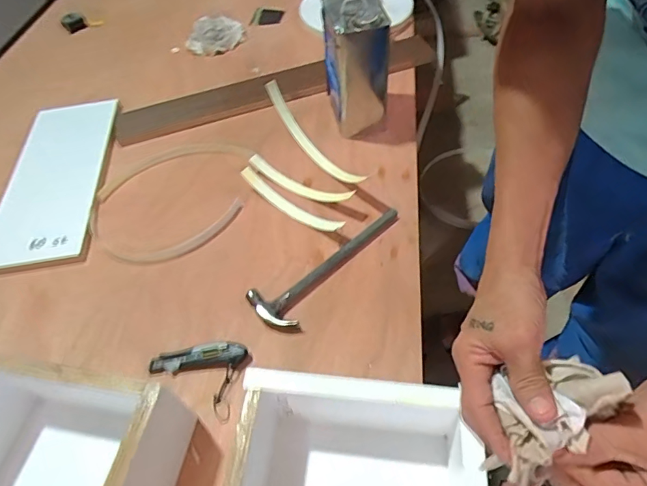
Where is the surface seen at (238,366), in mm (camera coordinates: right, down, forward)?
(-128, 186, 671)

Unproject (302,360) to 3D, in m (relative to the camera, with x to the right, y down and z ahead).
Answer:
(-0.032, 0.177, 0.671)

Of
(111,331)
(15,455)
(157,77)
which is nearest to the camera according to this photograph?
(15,455)

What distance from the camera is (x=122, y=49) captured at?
1.099 m

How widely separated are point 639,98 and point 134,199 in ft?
2.643

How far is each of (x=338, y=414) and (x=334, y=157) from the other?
52.4 centimetres

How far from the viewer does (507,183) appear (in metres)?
0.376

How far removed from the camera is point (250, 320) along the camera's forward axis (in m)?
0.719

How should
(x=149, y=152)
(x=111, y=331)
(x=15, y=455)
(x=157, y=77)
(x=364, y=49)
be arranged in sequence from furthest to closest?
(x=157, y=77), (x=149, y=152), (x=364, y=49), (x=111, y=331), (x=15, y=455)

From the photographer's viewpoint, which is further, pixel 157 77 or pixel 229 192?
pixel 157 77

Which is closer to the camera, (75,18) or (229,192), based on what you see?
(229,192)

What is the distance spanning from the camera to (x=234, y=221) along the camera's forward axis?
84.2 cm

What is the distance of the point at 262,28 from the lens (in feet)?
3.952

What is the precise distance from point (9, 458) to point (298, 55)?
994 mm

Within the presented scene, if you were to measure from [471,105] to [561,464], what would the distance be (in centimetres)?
151.0

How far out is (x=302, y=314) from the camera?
0.718 metres

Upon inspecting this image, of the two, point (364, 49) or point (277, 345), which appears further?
point (364, 49)

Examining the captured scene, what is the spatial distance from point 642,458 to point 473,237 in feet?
1.755

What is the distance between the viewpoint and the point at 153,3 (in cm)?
126.5

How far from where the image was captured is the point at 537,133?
36.4 cm

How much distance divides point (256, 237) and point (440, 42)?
116.6cm

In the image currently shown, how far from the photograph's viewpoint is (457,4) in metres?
1.915

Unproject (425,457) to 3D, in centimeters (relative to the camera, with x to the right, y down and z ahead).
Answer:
(13.0, 27.3, 56.6)
